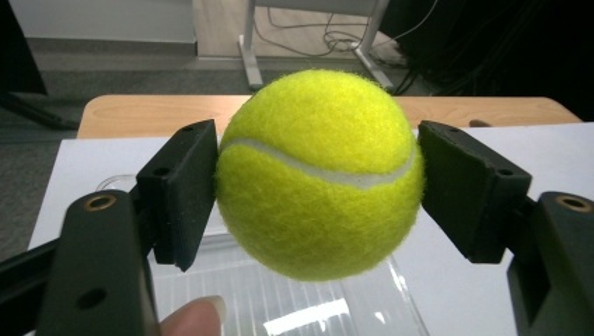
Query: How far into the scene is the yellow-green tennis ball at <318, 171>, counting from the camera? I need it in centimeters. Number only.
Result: 6.5
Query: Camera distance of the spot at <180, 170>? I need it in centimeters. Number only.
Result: 7.3
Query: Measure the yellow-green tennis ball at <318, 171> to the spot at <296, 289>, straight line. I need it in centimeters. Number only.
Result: 18.4
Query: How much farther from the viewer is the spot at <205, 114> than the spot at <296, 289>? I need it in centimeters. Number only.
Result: 15.1
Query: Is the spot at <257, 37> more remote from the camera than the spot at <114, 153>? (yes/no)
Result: Yes
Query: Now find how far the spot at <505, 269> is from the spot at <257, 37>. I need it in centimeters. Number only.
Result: 202.2
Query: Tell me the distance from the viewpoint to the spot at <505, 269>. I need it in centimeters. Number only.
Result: 27.7
